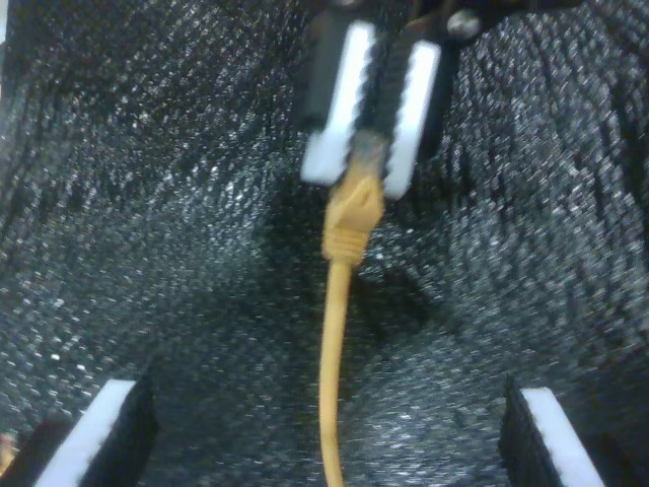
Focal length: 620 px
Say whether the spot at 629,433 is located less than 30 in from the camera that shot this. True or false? True.
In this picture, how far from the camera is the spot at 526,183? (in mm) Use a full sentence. The spot at 526,183 has a depth from the camera of 430 mm.
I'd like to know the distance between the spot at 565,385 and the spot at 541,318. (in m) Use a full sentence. distance from the spot at 565,385 to the spot at 541,318 is roughly 0.046 m
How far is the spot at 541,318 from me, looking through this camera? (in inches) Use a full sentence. The range from the camera to the spot at 541,318 is 16.5 in.
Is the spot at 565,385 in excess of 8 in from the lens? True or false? True.
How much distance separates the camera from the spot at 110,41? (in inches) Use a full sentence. The spot at 110,41 sits 17.6 in from the camera.
